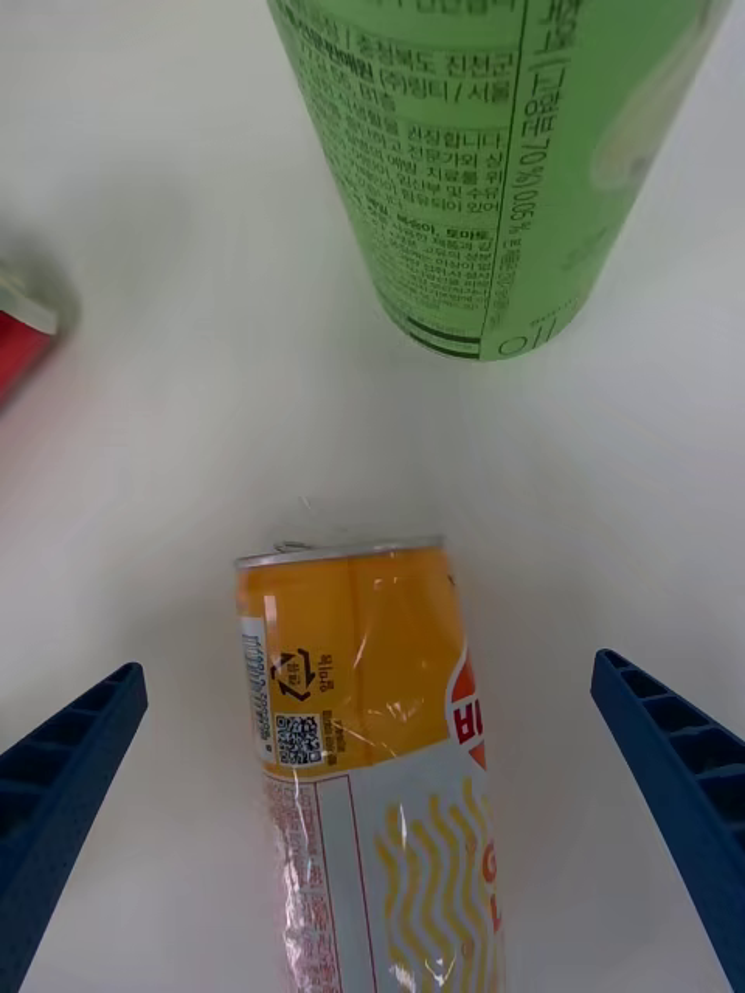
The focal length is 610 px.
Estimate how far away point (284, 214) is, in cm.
18.9
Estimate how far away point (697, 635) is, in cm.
16.2
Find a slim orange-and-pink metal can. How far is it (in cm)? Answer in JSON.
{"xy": [373, 745], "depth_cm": 12.5}
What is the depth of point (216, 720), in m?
0.181
